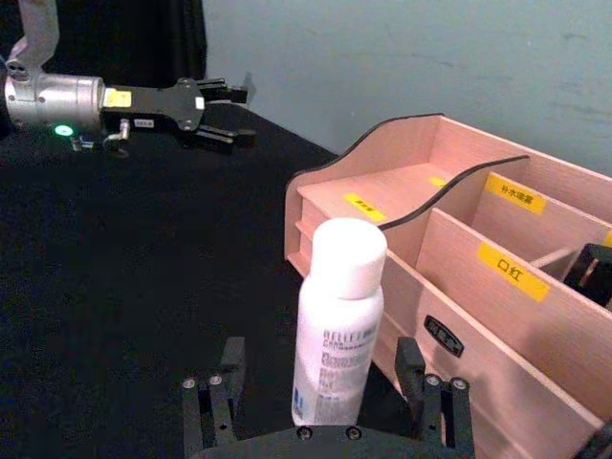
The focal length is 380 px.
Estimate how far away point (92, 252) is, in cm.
38.6
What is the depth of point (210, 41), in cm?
92.0
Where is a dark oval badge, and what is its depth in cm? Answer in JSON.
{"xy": [445, 335], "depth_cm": 22.7}
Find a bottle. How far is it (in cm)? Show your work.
Position in the image: (344, 349)
Edge pixels: (298, 320), (379, 325)
Apparent span = √((379 - 298)² + (325 - 320)²) = 81 px
True span ≈ 4.1 cm
Depth = focal length · true span / apparent span = 380 · 4.1 / 81 = 19.2 cm
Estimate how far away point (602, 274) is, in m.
0.215
